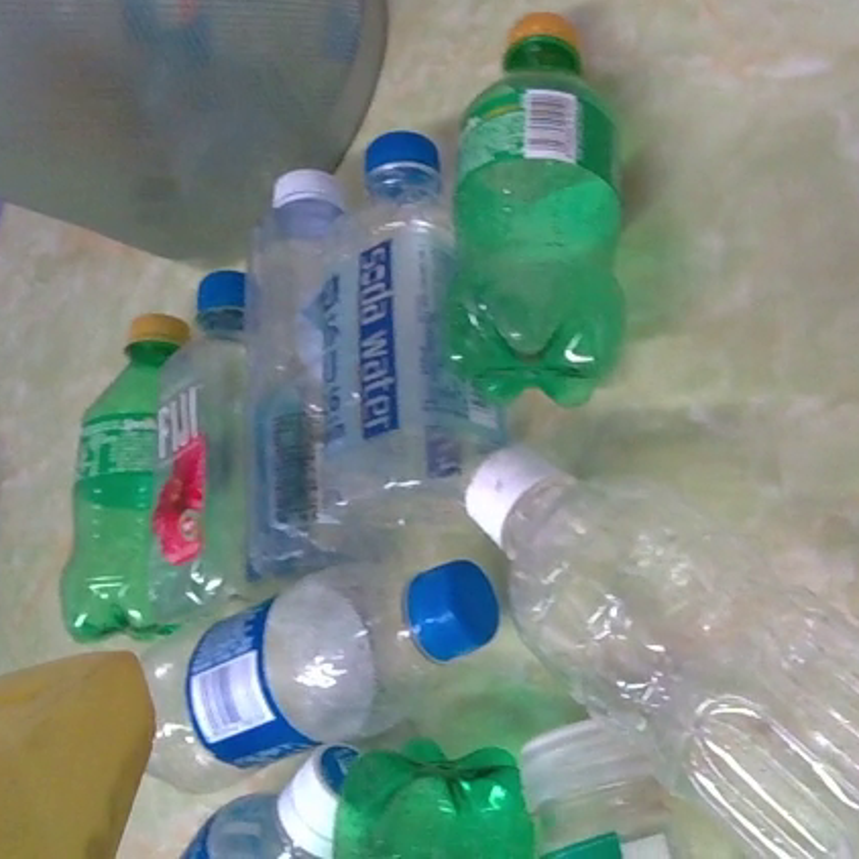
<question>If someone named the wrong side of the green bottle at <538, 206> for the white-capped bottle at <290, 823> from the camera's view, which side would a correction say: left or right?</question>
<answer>left</answer>
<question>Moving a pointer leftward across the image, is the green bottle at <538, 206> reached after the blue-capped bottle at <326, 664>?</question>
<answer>no</answer>
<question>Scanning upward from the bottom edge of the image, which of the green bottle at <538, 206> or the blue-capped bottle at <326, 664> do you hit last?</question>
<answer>the green bottle</answer>
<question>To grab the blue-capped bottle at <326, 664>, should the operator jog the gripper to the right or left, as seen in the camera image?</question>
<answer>left</answer>
